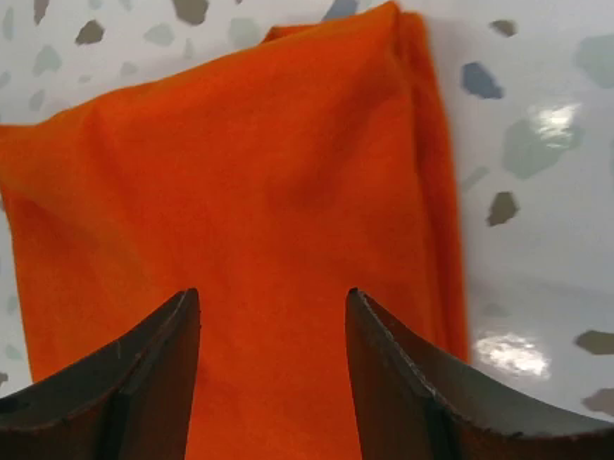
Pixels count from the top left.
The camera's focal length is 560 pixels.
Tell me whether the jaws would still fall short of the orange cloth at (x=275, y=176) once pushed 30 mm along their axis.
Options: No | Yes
Yes
